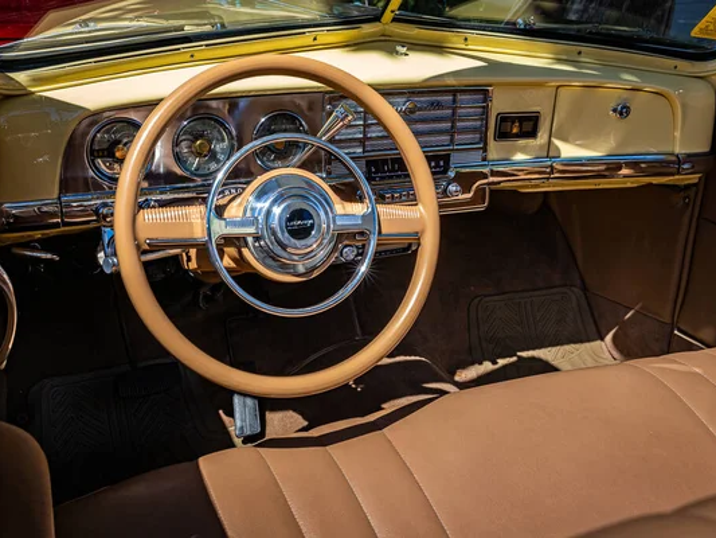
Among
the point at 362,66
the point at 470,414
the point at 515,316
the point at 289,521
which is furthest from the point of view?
the point at 515,316

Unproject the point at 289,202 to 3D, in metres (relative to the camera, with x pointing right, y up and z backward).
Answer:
(-0.14, 0.13, -1.62)

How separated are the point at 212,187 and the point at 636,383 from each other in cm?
101

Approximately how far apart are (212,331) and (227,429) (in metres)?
0.37

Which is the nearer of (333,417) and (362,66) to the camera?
(362,66)

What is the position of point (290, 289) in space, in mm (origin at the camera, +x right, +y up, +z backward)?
(-229, -71, -2778)

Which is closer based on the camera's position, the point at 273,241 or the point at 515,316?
the point at 273,241

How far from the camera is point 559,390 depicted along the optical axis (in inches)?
69.3

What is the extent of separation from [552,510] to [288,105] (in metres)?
1.08

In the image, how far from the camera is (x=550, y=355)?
2.91m

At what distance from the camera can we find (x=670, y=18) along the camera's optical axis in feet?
7.91

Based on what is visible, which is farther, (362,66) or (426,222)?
(362,66)

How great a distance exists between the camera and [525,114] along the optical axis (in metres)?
2.26

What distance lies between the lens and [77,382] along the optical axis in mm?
2449

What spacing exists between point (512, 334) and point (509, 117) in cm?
96

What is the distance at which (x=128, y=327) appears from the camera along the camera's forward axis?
2584 millimetres

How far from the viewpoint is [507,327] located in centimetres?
295

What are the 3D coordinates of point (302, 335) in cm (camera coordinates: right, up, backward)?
(-18, -22, -271)

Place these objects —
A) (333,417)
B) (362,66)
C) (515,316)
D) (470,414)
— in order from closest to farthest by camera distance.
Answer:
(470,414) → (362,66) → (333,417) → (515,316)

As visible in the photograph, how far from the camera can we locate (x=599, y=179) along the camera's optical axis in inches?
95.3

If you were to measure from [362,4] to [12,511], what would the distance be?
145 centimetres

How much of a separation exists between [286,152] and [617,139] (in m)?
1.02

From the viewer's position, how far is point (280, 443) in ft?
5.32
